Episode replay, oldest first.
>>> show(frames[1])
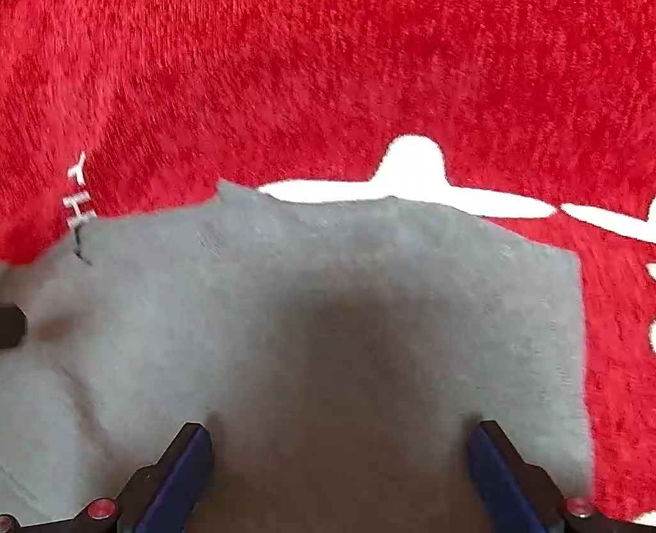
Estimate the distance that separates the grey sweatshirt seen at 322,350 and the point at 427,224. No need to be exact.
81 millimetres
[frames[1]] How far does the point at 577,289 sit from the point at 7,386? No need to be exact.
278 millimetres
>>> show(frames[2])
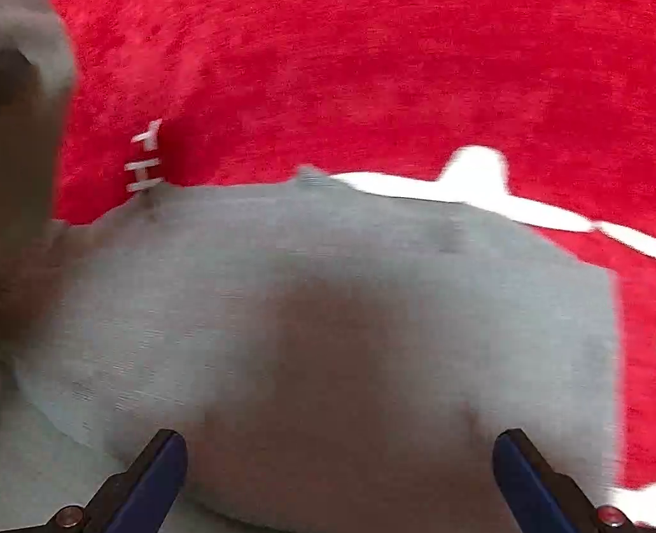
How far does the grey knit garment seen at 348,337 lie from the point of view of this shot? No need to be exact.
161 millimetres
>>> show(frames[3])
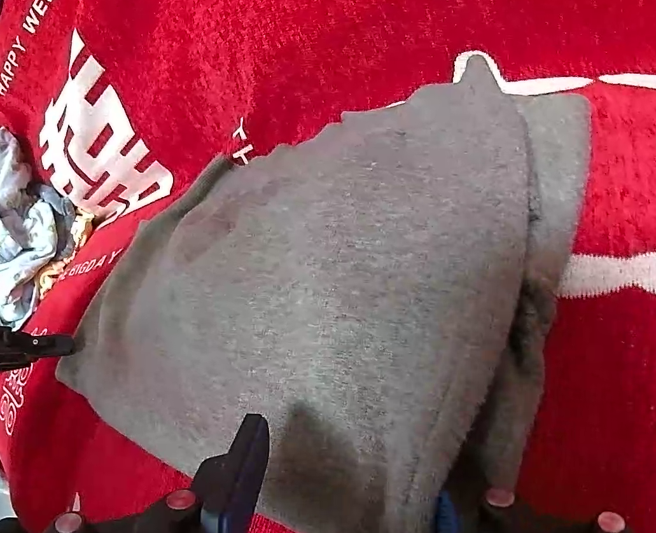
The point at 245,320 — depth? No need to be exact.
177 millimetres
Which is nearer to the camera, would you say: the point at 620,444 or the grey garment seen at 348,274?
the point at 620,444
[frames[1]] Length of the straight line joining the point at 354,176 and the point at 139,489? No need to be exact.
207 millimetres
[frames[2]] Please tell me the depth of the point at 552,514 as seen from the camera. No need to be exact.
63 millimetres
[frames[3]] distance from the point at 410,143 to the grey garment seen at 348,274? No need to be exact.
86 millimetres
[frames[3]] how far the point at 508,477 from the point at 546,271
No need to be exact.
70 millimetres
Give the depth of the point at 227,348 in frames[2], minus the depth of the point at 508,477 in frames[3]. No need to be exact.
73 millimetres
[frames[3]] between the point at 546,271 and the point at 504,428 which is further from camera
the point at 546,271
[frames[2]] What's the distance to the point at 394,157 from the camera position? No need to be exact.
256 millimetres
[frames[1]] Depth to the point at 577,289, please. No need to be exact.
144 millimetres
